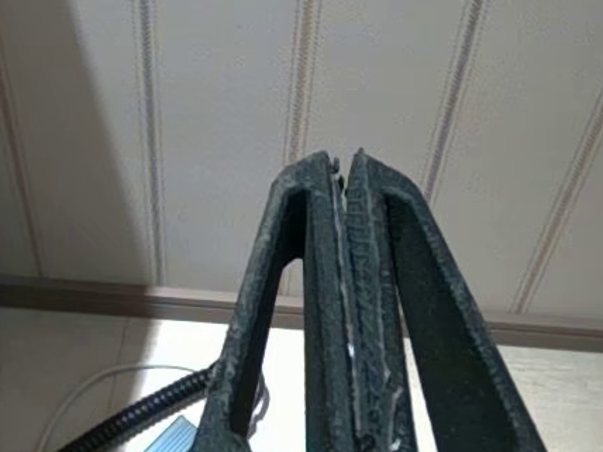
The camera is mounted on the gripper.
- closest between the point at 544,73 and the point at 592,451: The point at 544,73
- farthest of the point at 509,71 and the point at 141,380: The point at 141,380
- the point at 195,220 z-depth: 0.862 metres
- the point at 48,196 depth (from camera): 0.854 metres
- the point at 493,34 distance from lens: 0.668 metres
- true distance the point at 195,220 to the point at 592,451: 0.433 metres
